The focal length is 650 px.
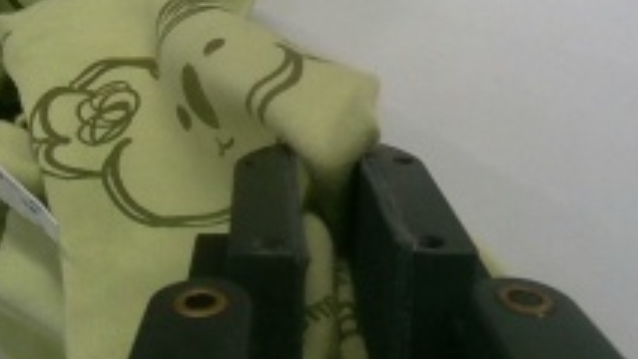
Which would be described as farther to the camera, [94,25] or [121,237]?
[94,25]

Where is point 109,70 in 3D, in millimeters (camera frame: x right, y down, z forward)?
(-54, -28, 162)

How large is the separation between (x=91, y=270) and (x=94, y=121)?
45mm

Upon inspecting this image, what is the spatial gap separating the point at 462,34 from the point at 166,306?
189 mm

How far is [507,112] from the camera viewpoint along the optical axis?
21.3cm

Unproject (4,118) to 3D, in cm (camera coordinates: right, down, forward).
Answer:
(-10.2, -2.0, 20.3)

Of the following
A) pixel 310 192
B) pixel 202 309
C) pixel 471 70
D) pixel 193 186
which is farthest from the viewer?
pixel 471 70

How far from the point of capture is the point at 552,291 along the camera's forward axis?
0.254ft

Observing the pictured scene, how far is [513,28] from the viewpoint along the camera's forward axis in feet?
0.770

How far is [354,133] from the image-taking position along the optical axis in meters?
0.118

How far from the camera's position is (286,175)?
0.336ft

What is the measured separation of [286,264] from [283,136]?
0.150ft

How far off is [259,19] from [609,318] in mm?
154

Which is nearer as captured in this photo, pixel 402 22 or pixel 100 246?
pixel 100 246

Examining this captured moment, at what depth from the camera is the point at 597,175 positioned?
19.7cm

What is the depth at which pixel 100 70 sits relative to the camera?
162 millimetres

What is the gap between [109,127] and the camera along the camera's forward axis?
0.502 ft

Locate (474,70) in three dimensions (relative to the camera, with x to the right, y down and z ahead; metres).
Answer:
(0.052, -0.037, 0.224)

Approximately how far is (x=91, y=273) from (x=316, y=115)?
0.177 feet

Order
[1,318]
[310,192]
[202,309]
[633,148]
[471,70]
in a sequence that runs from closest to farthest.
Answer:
[202,309] < [310,192] < [1,318] < [633,148] < [471,70]

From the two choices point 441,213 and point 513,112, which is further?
point 513,112

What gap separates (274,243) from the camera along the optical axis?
8.0 centimetres
